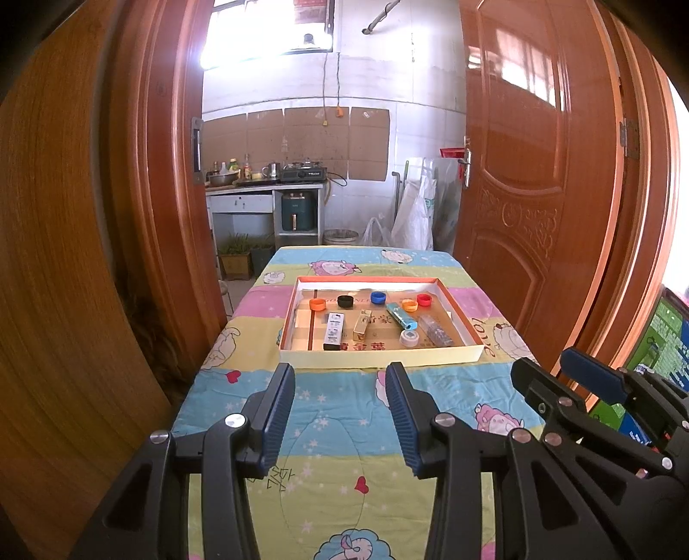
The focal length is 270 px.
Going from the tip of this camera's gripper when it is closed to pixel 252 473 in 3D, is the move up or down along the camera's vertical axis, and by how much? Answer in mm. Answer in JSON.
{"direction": "down", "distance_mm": 17}

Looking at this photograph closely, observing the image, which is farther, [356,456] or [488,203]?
[488,203]

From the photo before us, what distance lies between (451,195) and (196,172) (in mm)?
1714

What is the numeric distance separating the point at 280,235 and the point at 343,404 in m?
1.783

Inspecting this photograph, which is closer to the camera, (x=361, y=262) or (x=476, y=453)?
(x=476, y=453)

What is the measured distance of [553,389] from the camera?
89mm

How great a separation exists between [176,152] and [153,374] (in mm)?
278

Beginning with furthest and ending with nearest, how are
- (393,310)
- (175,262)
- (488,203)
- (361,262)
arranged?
(488,203) → (361,262) → (393,310) → (175,262)

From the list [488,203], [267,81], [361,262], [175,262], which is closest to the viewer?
[175,262]

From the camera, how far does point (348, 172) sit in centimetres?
206.8

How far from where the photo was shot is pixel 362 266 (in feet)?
2.202

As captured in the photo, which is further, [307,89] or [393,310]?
[307,89]

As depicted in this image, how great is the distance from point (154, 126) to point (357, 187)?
2.079m

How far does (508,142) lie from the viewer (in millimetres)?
669

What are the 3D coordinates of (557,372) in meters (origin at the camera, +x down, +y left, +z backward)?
(0.206, -0.624, -0.555)

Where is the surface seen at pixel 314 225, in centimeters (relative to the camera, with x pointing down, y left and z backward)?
(-55.9, 20.9, -191.4)

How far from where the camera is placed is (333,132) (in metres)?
1.901

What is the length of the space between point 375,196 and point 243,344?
2.046 metres

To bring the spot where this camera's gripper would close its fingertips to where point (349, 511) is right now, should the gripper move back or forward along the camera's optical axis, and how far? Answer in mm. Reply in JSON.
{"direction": "forward", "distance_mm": 59}

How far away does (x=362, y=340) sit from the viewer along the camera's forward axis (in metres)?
0.410

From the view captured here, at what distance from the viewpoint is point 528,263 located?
679 millimetres

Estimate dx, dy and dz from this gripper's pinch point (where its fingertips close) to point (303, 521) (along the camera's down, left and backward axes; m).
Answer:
(0.167, 0.035, -0.047)

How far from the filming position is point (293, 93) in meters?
1.717

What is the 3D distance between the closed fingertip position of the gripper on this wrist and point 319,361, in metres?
0.225

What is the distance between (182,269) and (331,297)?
288 mm

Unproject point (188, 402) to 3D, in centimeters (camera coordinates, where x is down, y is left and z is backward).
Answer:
(13.1, 19.8, -28.3)

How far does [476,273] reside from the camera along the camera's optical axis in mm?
1028
